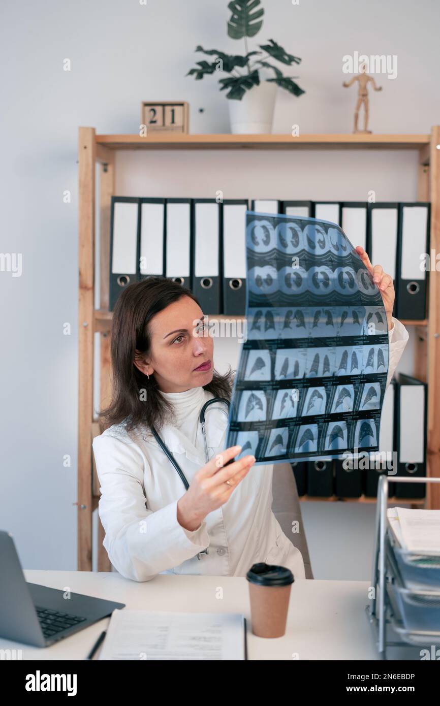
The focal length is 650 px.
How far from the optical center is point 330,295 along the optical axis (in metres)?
1.13

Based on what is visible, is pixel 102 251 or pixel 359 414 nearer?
pixel 359 414

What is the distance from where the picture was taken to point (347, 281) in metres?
1.17

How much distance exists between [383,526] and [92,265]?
1.42 meters

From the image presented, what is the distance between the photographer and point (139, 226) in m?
2.08

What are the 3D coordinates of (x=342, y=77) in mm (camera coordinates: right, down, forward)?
(429, -964, 2277)

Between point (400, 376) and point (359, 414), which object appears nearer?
point (359, 414)

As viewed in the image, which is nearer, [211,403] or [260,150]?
[211,403]

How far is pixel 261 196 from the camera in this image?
233cm

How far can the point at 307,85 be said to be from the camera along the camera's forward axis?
2285 millimetres

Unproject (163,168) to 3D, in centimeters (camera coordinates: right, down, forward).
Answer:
(-20, -67, 236)

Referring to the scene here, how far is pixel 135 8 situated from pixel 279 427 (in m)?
1.85

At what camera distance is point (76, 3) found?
2.32 meters

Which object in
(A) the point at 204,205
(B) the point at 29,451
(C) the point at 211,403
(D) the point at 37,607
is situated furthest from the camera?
(B) the point at 29,451

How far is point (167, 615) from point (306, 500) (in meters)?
1.21

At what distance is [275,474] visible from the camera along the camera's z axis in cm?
165

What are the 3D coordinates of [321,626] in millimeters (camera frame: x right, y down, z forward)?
(156, 421, 1003)

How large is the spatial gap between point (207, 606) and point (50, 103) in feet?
6.34

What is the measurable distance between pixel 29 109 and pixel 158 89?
477 mm

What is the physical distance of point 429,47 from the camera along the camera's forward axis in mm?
2240

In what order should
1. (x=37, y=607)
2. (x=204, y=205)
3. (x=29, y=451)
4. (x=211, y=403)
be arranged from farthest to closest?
(x=29, y=451) → (x=204, y=205) → (x=211, y=403) → (x=37, y=607)

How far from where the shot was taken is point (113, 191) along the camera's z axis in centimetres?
234

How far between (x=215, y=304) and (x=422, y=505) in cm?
98
